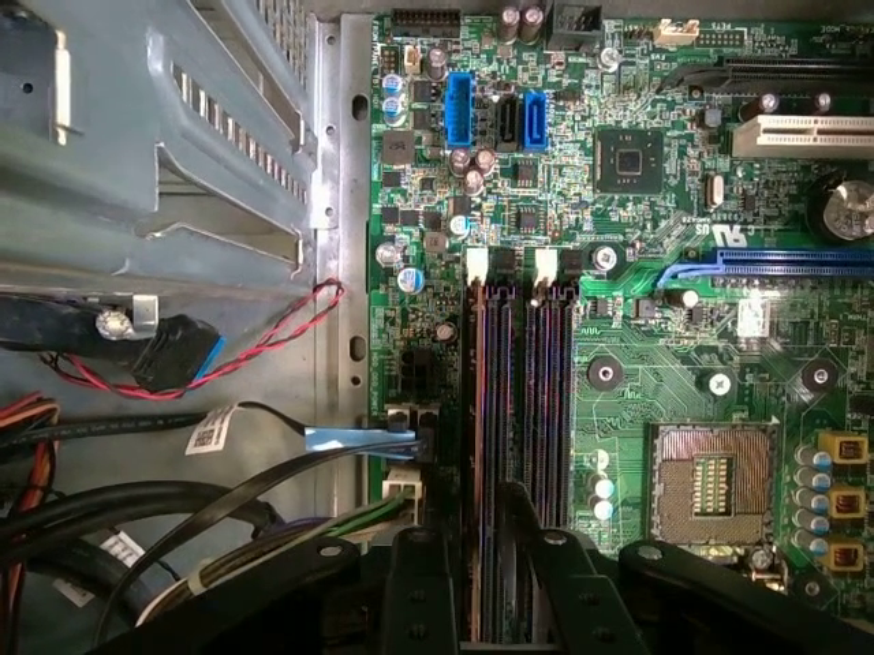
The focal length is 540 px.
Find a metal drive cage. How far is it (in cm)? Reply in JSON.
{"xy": [165, 123], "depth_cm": 8.0}
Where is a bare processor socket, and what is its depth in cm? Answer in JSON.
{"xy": [717, 483], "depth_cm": 18.7}
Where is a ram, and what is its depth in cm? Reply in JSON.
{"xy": [478, 437], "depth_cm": 17.3}
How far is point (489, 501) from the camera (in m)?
0.165
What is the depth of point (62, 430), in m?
0.183
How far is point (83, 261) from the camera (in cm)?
6.6
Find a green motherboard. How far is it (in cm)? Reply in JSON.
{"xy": [656, 343], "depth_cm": 18.5}
